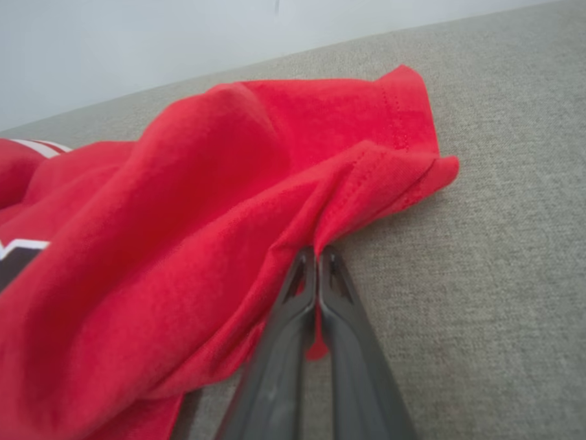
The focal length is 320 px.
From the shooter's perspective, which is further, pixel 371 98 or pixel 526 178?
pixel 371 98

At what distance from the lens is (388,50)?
21.6 cm

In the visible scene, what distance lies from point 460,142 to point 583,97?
0.222 ft

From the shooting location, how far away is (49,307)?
9.1 cm

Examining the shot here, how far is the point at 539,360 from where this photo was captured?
2.96 inches

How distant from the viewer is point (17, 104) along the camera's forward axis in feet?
1.666

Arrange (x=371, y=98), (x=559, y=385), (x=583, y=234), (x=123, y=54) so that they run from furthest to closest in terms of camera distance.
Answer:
(x=123, y=54)
(x=371, y=98)
(x=583, y=234)
(x=559, y=385)

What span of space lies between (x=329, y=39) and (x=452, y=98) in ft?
0.954

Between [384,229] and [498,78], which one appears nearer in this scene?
[384,229]

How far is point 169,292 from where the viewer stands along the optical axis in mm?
96

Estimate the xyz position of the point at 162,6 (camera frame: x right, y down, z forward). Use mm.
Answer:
(-148, -243, 395)

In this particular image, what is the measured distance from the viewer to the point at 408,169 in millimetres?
107

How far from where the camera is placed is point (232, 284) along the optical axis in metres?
0.100

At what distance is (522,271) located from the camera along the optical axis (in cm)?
9.1

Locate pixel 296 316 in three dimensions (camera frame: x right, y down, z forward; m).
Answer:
(0.001, 0.023, 0.073)

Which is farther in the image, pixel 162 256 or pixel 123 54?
pixel 123 54

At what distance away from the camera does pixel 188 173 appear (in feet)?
0.365

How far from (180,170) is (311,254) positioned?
0.051m

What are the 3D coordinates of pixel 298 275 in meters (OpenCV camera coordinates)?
(0.002, 0.016, 0.089)

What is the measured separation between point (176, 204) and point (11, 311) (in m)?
0.052

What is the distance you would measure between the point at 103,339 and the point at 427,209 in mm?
114

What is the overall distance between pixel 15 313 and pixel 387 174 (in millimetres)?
114

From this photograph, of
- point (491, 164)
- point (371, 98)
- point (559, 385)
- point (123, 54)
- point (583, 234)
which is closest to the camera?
point (559, 385)
